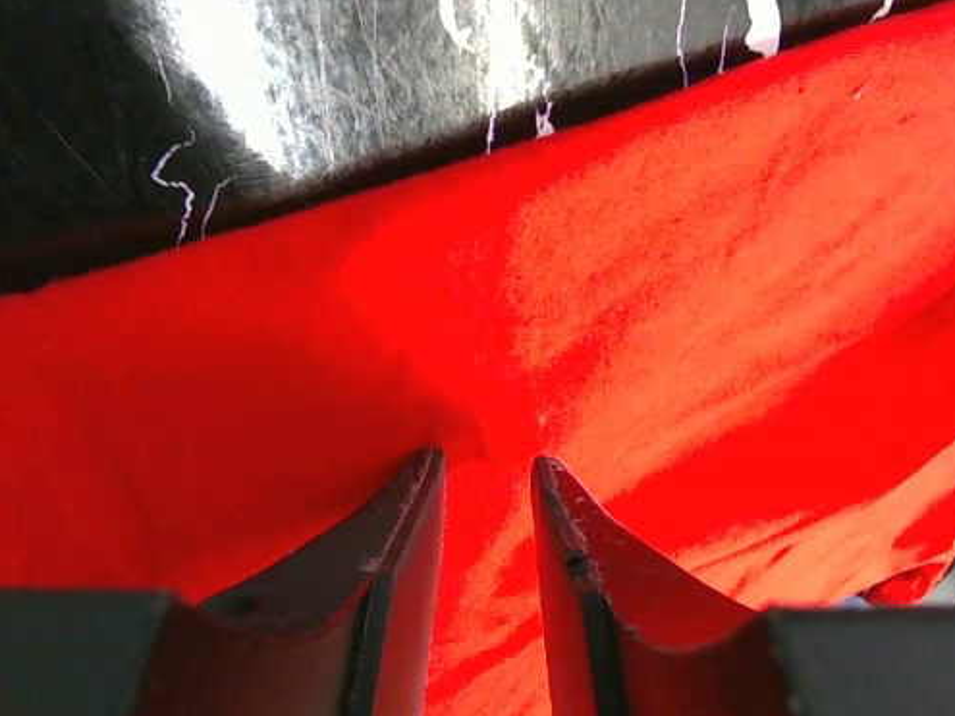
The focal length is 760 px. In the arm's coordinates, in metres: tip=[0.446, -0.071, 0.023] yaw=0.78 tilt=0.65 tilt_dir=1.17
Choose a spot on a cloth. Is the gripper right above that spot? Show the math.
Cloth: pixel (788, 298)
Spot straight below the gripper: (465, 451)
Gap right in the picture ~ 0.098 m
Gap up in the picture ~ 0.005 m
Picture right, in the arm's axes = (cos(yaw), sin(yaw)) = (cos(0.78), sin(0.78)) = (0.711, 0.703)
Picture up, in the arm's axes = (-sin(yaw), cos(yaw)) = (-0.703, 0.711)
Move = gap right * picture right + gap up * picture up = 0.098 * (0.711, 0.703) + 0.005 * (-0.703, 0.711) = (0.066, 0.072) m
Target = tip + move = (0.446, -0.071) + (0.066, 0.072) = (0.512, 0.001) m
Distance to move = sqrt(0.066**2 + 0.072**2) = 0.098 m
Lined up (within 0.02 m)? 0.098 >= 0.02, so no
